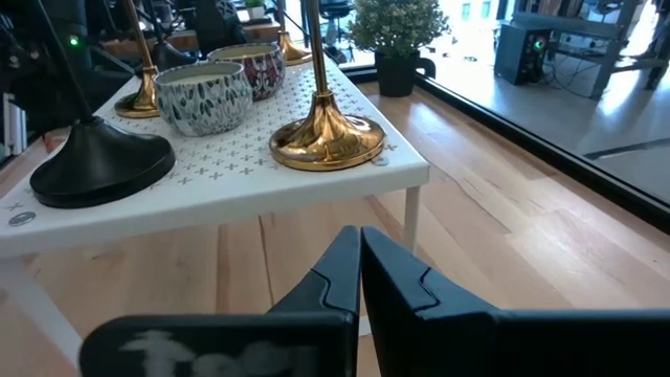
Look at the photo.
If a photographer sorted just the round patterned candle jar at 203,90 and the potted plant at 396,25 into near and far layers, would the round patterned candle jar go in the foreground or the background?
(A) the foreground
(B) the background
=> A
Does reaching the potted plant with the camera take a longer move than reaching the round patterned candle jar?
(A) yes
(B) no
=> A
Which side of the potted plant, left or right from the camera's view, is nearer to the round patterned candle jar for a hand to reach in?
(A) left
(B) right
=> A
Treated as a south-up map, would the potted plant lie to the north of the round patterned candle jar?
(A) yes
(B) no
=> B
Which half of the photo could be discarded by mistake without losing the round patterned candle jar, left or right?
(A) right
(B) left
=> A
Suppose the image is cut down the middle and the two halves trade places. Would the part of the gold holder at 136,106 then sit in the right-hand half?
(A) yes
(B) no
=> A
